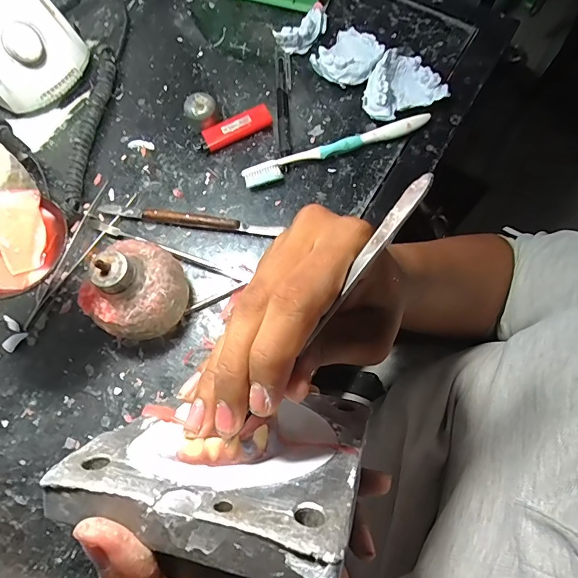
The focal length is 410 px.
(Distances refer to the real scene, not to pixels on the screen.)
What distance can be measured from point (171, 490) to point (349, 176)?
0.311 meters

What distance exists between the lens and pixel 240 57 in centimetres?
42.7

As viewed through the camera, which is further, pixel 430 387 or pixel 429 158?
pixel 429 158

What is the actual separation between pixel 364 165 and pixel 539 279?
183 mm

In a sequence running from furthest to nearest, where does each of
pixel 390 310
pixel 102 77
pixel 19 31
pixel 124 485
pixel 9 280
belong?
pixel 102 77 → pixel 19 31 → pixel 9 280 → pixel 390 310 → pixel 124 485

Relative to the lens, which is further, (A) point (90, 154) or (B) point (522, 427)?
(A) point (90, 154)

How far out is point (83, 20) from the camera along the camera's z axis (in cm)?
45.0

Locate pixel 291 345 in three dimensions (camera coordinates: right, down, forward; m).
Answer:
(0.001, 0.021, 0.156)

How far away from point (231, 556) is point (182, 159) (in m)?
0.345

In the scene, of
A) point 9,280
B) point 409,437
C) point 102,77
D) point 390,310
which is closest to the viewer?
point 390,310

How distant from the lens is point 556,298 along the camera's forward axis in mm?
329

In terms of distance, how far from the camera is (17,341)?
1.122 feet

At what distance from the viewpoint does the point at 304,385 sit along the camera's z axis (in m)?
0.164

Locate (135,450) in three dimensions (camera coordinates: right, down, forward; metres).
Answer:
(-0.066, 0.069, 0.176)

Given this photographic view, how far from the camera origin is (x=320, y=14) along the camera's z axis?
41.7 centimetres

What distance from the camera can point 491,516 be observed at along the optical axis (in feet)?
0.785

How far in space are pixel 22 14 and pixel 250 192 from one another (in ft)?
0.850

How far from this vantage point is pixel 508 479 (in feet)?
0.801

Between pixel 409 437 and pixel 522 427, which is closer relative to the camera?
pixel 522 427

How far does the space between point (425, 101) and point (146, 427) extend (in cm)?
37.1

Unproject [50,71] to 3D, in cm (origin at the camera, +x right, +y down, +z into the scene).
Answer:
(-22.8, -20.7, 39.0)

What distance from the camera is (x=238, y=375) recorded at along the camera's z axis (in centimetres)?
16.5

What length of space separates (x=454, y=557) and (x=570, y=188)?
3.930 feet
